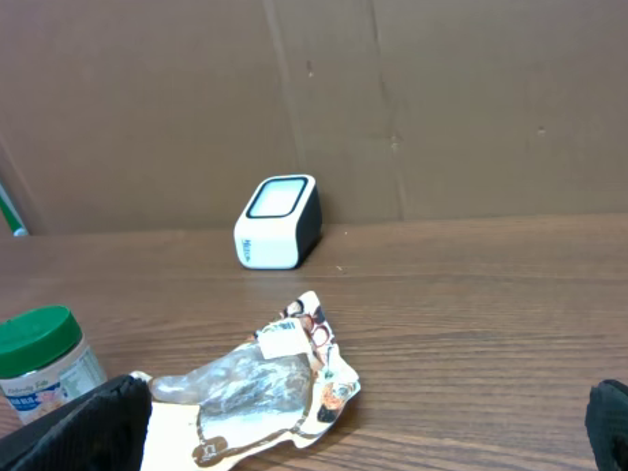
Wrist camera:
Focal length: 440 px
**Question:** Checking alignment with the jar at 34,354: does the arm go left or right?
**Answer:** Pretty sure it's left.

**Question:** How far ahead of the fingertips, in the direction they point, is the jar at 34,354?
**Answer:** Around 0.198 m to go.

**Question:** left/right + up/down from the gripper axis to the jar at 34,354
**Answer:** Go 0.267 m left and 0.151 m down.

